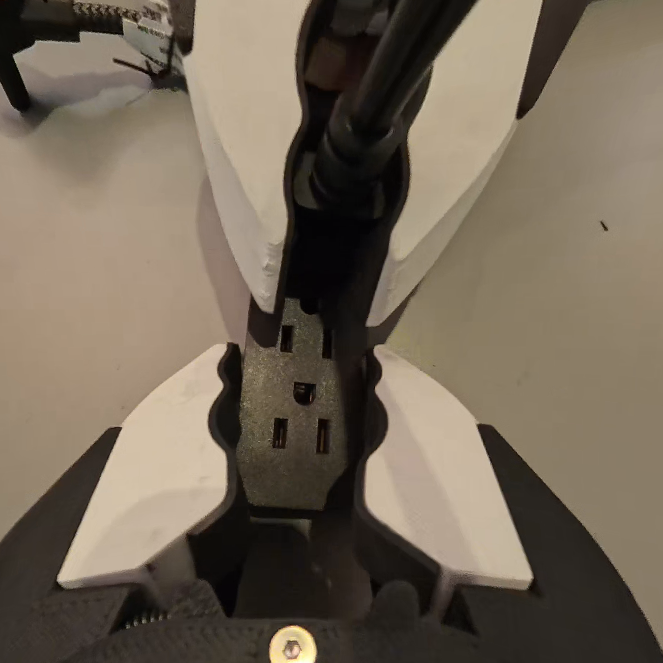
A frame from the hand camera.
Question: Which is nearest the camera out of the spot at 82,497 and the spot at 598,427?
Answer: the spot at 82,497

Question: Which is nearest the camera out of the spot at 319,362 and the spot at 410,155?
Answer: the spot at 410,155

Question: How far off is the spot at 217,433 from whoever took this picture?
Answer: 8.9 cm

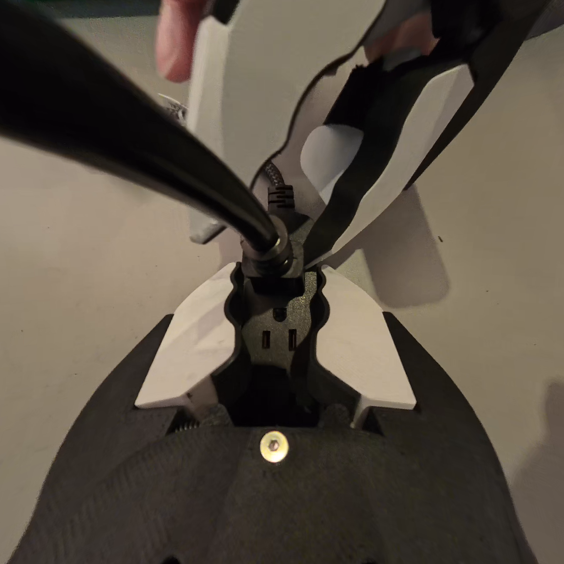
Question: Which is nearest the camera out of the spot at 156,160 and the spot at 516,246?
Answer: the spot at 156,160

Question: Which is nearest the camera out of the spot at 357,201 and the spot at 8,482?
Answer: the spot at 357,201

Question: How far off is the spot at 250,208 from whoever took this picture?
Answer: 5.6 cm

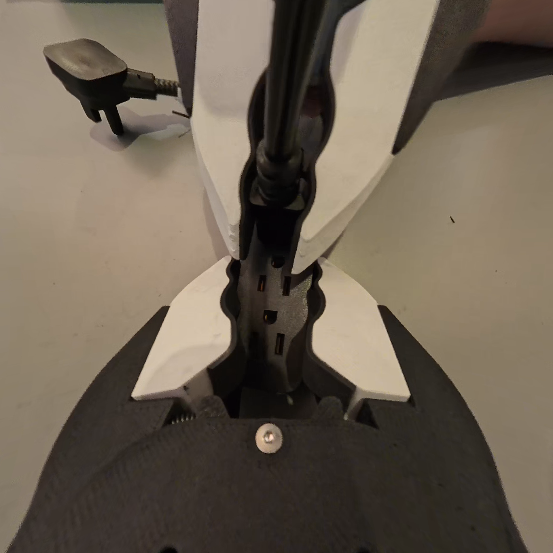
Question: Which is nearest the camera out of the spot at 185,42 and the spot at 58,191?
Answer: the spot at 185,42

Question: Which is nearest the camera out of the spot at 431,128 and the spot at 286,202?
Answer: the spot at 286,202

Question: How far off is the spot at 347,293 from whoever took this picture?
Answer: 9.8 cm

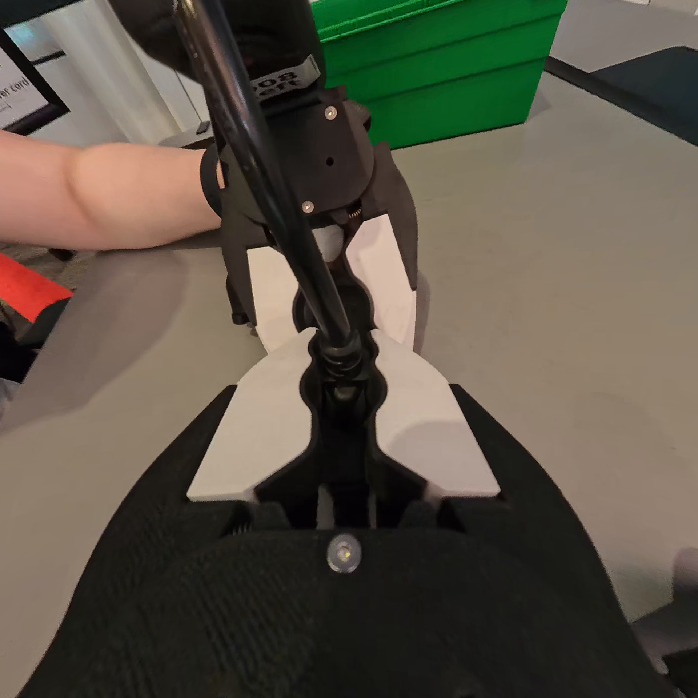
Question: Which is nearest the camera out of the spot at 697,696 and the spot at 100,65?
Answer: the spot at 697,696

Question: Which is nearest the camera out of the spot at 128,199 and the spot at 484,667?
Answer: the spot at 484,667

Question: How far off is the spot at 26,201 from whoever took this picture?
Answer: 27.7 cm

